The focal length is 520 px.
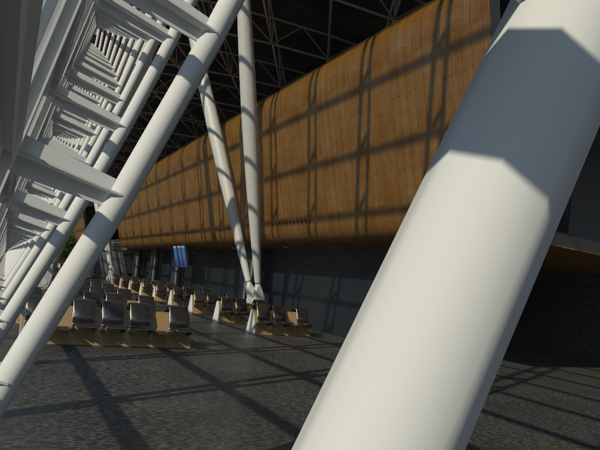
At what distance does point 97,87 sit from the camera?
316 inches

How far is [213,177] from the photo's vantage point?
2435cm

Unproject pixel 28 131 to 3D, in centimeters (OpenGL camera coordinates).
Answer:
(-245, 84, -487)

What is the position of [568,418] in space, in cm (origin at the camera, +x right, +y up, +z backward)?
(416, -299, -782)

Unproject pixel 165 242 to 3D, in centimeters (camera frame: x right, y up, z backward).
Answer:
(-852, -114, -3319)

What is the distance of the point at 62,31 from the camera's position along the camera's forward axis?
2.86 metres

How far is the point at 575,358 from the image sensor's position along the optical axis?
18.5 metres

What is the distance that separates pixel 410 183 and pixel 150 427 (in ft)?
30.4

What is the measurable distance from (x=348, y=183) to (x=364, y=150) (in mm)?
1187

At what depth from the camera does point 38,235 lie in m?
9.96

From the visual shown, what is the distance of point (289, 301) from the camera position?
2158cm

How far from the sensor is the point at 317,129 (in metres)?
16.2

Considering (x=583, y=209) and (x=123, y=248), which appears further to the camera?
(x=123, y=248)

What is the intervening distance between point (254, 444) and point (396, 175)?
9.39m

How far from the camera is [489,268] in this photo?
44cm

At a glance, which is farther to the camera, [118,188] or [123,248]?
[123,248]

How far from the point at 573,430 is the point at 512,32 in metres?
8.06

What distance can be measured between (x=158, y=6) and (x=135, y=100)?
2.69m

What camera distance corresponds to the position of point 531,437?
6415mm

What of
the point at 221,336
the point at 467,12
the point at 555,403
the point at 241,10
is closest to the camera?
the point at 555,403

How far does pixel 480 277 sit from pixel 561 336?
24746 mm

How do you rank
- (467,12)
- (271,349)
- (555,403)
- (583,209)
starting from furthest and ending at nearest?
(583,209), (271,349), (467,12), (555,403)

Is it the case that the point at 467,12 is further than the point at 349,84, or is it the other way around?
the point at 349,84
